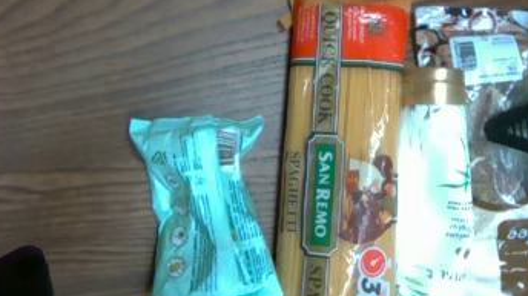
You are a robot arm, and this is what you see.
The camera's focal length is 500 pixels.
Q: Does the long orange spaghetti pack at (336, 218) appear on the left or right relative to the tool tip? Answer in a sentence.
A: The long orange spaghetti pack is positioned to the gripper's right.
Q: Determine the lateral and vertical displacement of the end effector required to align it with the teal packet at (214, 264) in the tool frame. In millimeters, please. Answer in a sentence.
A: The gripper should go 55 mm to the left and 155 mm down.
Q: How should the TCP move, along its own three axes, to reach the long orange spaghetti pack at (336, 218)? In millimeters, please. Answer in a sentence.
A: Move 22 mm to the right, 140 mm down and 187 mm forward.
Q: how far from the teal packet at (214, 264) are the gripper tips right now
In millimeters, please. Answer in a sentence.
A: The separation between the fingertips and the teal packet measures 230 mm.
